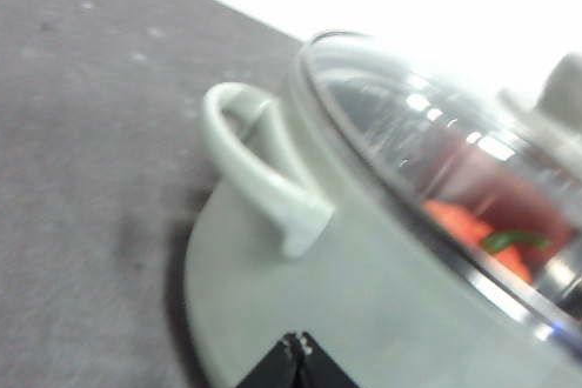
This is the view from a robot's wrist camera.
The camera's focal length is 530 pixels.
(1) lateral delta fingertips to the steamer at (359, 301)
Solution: 2.2 centimetres right
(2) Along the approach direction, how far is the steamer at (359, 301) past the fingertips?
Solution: 5.0 centimetres
